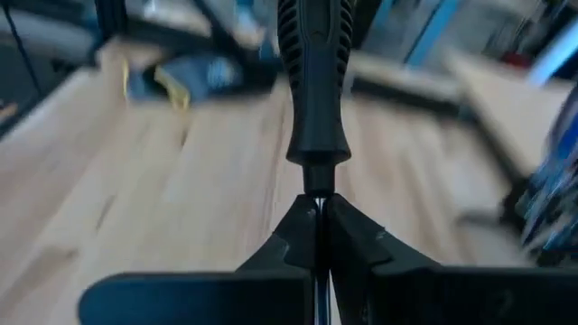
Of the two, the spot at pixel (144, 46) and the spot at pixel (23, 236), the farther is the spot at pixel (144, 46).
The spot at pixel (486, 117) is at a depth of 0.682 m.
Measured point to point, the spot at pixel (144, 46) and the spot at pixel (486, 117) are 0.746 m apart.
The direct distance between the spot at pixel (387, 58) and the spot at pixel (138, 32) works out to 2.527 m.
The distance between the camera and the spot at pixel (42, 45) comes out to 0.457 m.
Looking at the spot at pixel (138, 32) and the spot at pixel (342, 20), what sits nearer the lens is the spot at pixel (342, 20).
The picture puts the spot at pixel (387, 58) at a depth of 2.647 m.
